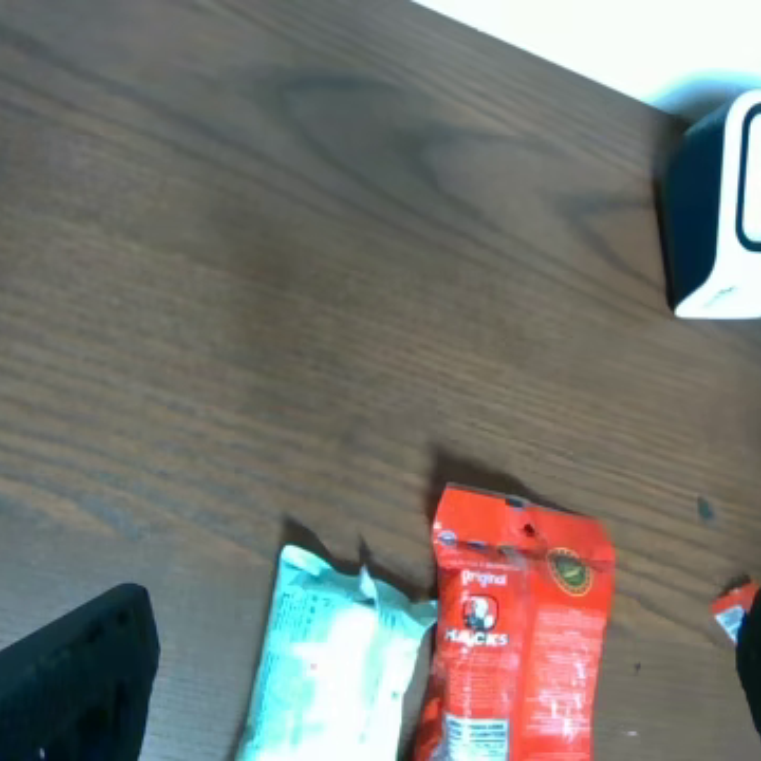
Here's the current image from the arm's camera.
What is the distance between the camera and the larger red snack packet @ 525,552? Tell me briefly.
About 35.4 cm.
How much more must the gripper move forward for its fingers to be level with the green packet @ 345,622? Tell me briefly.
Estimated 16.5 cm.
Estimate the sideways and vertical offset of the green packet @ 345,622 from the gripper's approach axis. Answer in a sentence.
In gripper coordinates, pointing the fingers straight at the green packet @ 345,622 calls for a shift of 4.5 cm to the left and 16.8 cm down.
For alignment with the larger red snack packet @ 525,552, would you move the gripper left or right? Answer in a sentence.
That's right.
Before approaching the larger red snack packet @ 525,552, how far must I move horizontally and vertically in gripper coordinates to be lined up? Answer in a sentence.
Shift 4.3 cm to the right and 16.3 cm down.
